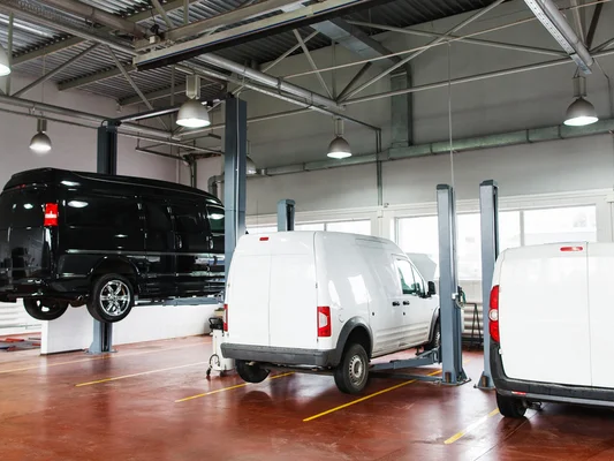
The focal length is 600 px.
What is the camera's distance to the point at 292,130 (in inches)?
656

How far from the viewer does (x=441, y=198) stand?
8.26 metres

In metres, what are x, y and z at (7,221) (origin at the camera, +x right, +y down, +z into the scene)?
(-4.06, -0.12, 8.18)

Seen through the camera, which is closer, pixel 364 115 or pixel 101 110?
pixel 364 115

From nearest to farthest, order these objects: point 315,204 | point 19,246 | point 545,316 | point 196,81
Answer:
point 545,316 < point 19,246 < point 196,81 < point 315,204

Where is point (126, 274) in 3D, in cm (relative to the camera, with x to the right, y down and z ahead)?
(-270, 66, 897)

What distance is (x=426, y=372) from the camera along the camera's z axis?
9.30 metres

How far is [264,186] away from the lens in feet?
56.4

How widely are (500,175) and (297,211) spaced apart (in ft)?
18.7

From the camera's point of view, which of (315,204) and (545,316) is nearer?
(545,316)

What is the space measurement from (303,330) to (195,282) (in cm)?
346

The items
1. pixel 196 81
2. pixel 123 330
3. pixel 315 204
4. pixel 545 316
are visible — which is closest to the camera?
pixel 545 316

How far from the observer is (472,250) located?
13.7m

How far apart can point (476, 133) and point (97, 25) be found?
27.8 feet

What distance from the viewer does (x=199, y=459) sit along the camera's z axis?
200 inches

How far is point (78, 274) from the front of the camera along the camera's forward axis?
8231mm

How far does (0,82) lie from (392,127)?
32.7 ft

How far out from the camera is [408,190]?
14371 mm

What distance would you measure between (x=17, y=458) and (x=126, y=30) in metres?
5.68

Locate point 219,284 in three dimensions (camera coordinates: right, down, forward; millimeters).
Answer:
(-1511, 926, 10342)

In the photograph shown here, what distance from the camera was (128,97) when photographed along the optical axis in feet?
60.0

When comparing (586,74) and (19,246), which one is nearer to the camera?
(19,246)

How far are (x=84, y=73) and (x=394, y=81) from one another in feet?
27.2
